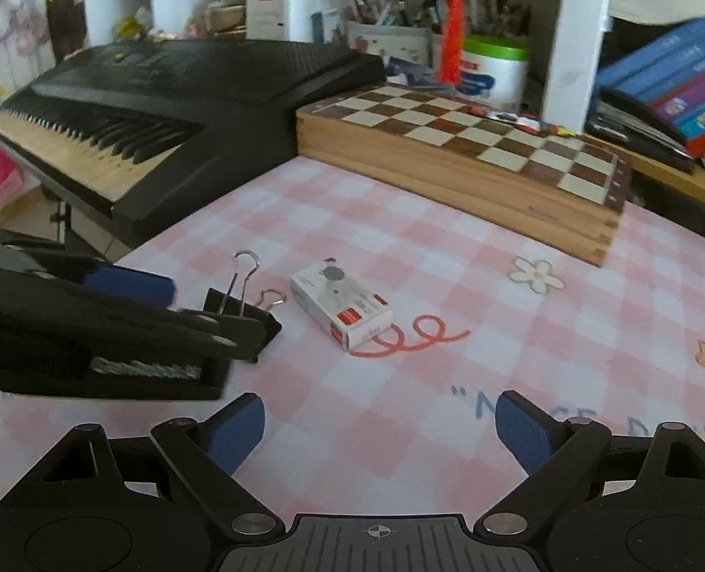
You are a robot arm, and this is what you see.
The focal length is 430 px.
Could you check which is nearer to the camera, point 77,29 or point 534,380?

point 534,380

Depth of point 361,429 from the viewer in inches?

7

For this photo, is point 140,180 or point 550,306 closer to the camera?

point 550,306

What is the true 3D distance from point 361,429 to point 534,380 in inches?

4

Say the depth of point 278,129. Answer in inches.

15

From where this photo was taken, how far away is point 627,130 in inches?

14

Could you tell me how far apart point 627,130 and point 77,29 really are in inches?

86

Compute the norm of the vector from point 278,129 to point 140,180. Answer in inches.

5

